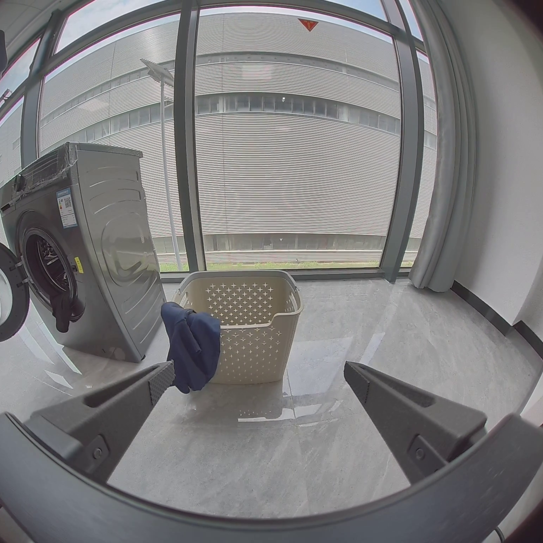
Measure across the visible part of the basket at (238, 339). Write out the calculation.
True size ≈ 41.5 cm
Opposite edges: (237, 270), (239, 384)
Size in the image = sqrt((239 - 237)^2 + (384 - 270)^2) = 114 px
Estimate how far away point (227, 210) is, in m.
1.167
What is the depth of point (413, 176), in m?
0.923
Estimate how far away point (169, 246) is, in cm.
123.4
